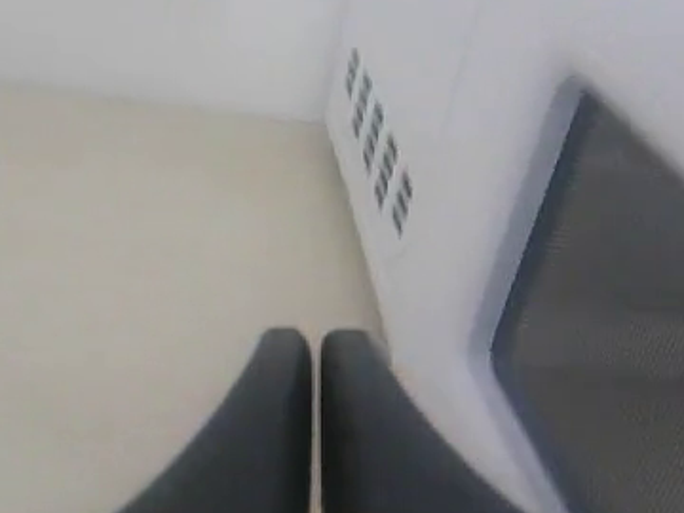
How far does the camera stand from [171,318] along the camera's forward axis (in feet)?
1.533

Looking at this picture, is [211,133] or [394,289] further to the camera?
[211,133]

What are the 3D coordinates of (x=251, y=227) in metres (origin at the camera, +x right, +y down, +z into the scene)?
(-0.053, -0.017, 0.551)

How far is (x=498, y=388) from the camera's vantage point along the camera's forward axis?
1.272ft

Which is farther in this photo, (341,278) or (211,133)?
(211,133)

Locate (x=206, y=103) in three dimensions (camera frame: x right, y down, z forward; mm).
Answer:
(-95, -106, 642)

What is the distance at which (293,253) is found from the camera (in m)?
0.538

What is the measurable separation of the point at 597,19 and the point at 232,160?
0.347 m

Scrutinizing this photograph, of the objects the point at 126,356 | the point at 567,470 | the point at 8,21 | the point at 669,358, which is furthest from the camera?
the point at 8,21

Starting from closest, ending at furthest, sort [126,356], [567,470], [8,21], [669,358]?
[669,358]
[567,470]
[126,356]
[8,21]

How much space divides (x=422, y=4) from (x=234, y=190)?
18.2 cm

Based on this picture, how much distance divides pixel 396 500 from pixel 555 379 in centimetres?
28.1

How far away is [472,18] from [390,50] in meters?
0.116

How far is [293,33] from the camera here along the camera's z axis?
0.619 meters

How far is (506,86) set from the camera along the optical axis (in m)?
0.365

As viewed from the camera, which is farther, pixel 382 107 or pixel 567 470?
pixel 382 107

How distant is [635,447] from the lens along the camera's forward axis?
0.982 ft

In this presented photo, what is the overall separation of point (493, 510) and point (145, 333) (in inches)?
15.50

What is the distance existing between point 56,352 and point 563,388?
8.96 inches

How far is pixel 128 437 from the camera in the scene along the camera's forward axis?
1.308 ft

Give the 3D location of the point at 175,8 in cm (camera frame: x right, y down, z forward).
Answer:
(-10.9, -16.2, 60.0)

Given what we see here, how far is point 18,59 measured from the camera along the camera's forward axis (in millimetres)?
610

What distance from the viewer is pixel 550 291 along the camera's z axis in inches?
13.71
